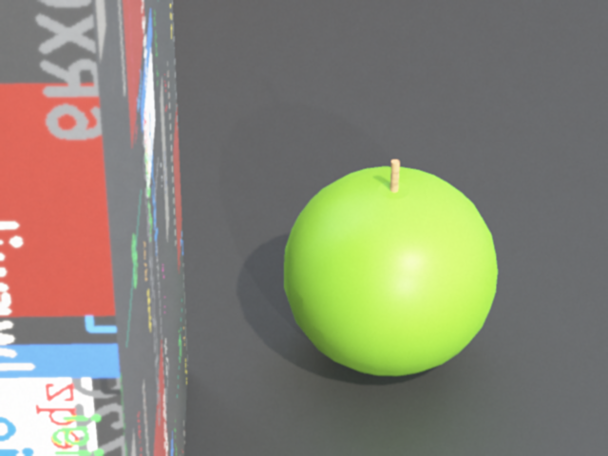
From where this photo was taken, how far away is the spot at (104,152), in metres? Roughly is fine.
0.23 m.

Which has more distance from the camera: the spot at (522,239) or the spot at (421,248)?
The spot at (522,239).

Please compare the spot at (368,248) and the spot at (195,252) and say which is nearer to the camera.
The spot at (368,248).

